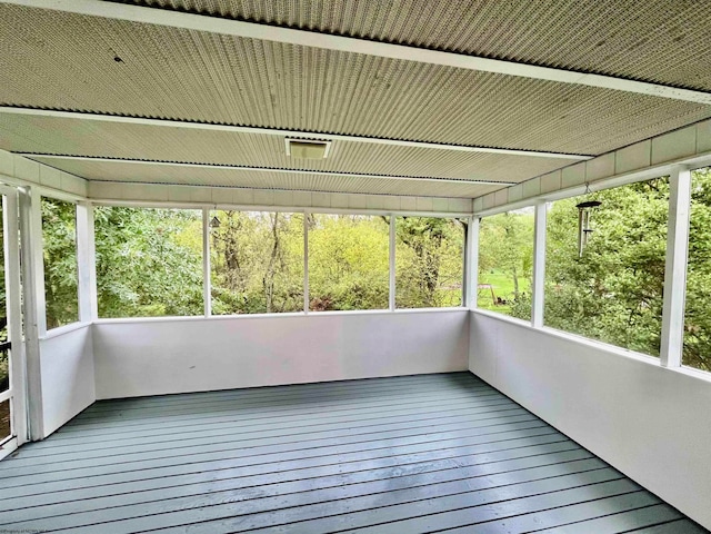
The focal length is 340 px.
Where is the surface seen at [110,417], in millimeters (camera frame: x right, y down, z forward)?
(-2381, 1463, 3264)

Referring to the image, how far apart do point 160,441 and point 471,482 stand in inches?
99.5

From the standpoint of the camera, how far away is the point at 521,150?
250cm

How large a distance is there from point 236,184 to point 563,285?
3.57m

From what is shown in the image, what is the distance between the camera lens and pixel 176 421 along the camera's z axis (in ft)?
10.5

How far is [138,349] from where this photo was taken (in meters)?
3.73

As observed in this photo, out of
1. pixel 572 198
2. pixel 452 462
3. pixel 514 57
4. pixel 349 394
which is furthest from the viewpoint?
pixel 349 394

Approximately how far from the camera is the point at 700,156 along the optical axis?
2.01 m

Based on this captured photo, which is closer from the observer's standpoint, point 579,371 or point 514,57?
point 514,57

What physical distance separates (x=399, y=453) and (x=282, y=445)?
3.17 feet

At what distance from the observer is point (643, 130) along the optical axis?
2.13 meters

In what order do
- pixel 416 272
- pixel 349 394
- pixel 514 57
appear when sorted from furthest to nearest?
pixel 416 272, pixel 349 394, pixel 514 57

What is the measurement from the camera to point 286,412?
3.40m

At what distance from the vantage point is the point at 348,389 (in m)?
3.97

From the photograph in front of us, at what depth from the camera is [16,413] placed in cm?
275

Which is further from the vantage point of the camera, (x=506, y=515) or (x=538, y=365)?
(x=538, y=365)

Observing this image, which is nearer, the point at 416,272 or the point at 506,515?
the point at 506,515

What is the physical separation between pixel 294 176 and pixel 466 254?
2667 millimetres

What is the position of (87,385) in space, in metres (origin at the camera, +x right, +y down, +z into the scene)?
(-2.80, 1.23, 3.50)

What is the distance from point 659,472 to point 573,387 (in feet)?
2.52

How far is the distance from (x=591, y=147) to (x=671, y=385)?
1.68m

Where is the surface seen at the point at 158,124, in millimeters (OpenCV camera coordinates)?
(-1162, -841, 1979)

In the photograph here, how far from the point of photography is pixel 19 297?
276 centimetres
